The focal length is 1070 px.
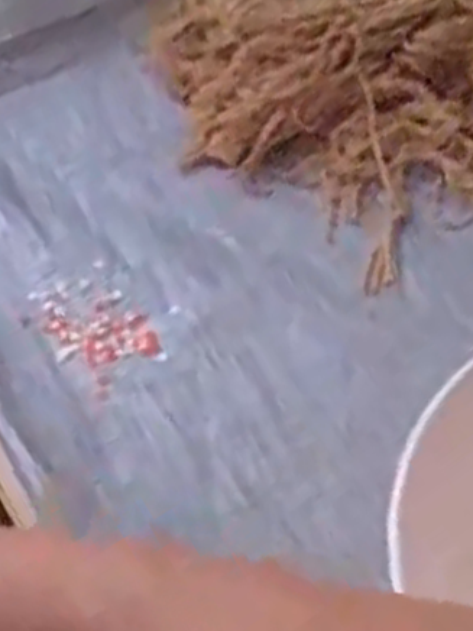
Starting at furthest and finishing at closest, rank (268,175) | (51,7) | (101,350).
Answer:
(51,7) > (268,175) > (101,350)

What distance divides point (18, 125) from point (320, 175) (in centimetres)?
16.2

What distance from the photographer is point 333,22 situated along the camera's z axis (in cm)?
58.0

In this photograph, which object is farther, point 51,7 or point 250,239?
point 51,7

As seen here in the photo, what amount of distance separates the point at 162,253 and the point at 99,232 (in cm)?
3.5

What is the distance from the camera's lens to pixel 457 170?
1.805ft

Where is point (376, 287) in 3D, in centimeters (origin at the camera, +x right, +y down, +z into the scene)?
(6.8, -1.4, 52.0)

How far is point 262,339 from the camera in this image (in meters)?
0.513

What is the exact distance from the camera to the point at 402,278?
52.2 centimetres

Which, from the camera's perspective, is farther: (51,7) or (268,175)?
(51,7)

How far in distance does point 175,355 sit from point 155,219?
0.266 ft

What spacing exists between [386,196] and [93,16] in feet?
0.674

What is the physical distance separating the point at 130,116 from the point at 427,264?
0.180 m

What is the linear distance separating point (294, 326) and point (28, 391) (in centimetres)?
12.7

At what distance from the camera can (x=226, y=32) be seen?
0.601 m

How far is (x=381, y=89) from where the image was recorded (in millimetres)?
571

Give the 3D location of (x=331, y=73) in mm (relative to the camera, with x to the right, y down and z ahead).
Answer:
(50, -124, 574)

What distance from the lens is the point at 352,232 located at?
1.778 feet

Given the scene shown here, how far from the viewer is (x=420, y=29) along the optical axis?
575 millimetres

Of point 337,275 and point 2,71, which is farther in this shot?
point 2,71

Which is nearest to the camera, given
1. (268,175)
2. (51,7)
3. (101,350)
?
(101,350)

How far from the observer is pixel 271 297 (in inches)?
20.69

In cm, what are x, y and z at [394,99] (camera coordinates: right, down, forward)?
(8.2, -11.1, 57.0)
